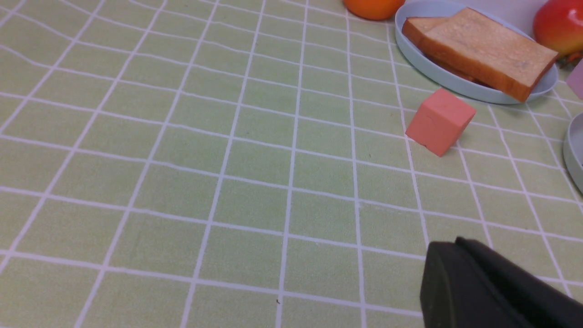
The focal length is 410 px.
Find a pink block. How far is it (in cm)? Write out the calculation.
Pixel: (439, 122)
Edge pixels: (423, 145), (456, 96)
Size in pixels = sqrt((456 - 423)**2 + (145 - 96)**2) = 59 px
Physical size ~ 4.7 cm
Depth = focal length * physical size / size in pixels = 410 * 4.7 / 59 = 32.7 cm
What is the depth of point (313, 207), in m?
0.280
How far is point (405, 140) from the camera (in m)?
0.354
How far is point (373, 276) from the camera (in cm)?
25.3
